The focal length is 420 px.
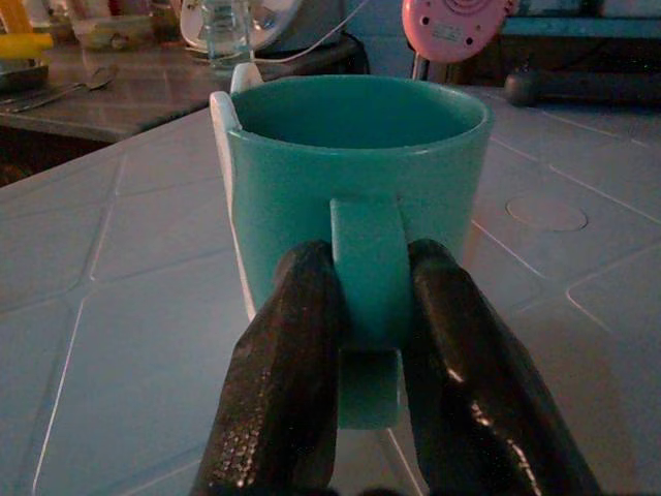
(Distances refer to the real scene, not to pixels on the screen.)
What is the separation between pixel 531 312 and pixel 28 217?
0.294m

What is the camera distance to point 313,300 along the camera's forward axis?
2.75 inches

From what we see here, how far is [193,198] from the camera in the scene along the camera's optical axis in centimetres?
28.2

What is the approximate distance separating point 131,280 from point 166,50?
874 mm

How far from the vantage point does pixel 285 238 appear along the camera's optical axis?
4.17 inches

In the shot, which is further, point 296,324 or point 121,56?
point 121,56

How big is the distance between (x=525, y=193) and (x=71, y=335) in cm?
27.4

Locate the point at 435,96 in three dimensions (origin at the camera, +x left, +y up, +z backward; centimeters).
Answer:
(-3.9, 5.4, -15.9)

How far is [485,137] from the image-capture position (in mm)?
112

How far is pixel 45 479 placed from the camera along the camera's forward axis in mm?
123

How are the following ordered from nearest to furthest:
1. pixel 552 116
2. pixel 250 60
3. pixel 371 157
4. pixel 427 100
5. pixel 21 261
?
pixel 371 157
pixel 427 100
pixel 21 261
pixel 552 116
pixel 250 60

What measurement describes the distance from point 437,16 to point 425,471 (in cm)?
52.3

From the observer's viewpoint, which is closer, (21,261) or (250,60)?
(21,261)

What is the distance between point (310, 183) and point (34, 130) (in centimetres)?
53.0

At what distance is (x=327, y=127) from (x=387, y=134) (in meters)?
0.025

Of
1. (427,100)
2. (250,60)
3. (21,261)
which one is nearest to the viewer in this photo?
(427,100)

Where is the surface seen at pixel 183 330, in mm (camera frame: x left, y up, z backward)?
(62, -38, -176)

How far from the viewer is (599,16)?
0.491 metres

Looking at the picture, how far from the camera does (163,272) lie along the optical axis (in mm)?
211

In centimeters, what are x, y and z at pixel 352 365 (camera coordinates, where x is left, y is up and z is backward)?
(-0.4, -2.4, -8.1)

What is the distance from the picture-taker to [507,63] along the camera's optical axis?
57.4 centimetres

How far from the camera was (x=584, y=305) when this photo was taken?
0.186m

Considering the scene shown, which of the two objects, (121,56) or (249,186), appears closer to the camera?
(249,186)
